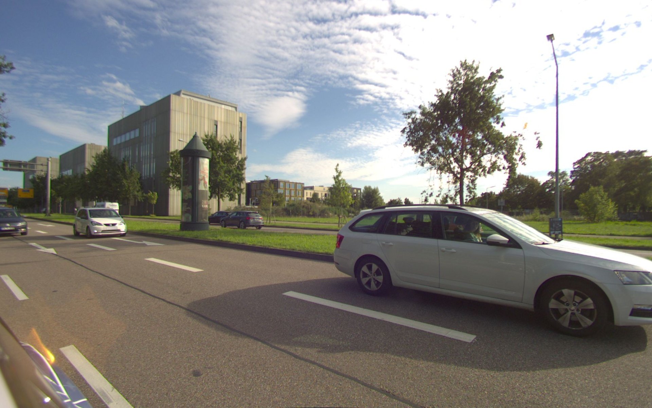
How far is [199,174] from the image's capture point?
18417mm

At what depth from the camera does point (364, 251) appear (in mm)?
5595

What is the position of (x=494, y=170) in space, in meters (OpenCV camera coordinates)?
(11.56, -2.06, 22.53)

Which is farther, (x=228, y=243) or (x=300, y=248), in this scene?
(x=228, y=243)

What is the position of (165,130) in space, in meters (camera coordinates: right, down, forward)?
(-31.38, -14.14, 68.22)

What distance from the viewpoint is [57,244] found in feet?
46.7

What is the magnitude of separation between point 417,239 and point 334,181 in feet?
79.0

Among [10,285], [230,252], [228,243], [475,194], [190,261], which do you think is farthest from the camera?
[475,194]

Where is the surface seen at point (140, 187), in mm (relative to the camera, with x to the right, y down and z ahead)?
(-34094, -2788, 63821)

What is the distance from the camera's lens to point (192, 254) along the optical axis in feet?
36.8

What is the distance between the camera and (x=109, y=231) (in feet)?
55.6

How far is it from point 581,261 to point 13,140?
24778 mm

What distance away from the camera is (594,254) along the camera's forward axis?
4080mm

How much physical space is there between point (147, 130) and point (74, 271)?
75.4m

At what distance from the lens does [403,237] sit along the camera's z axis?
5.78 m

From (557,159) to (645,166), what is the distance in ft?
214

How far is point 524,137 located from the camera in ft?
70.8

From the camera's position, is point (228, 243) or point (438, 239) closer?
point (438, 239)

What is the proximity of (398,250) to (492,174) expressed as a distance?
67.2 ft

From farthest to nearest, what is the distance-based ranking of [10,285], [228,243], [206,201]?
[206,201] → [228,243] → [10,285]

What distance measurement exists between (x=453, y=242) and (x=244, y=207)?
253 ft

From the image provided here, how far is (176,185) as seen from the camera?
4677cm

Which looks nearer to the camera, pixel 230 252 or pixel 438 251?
pixel 438 251
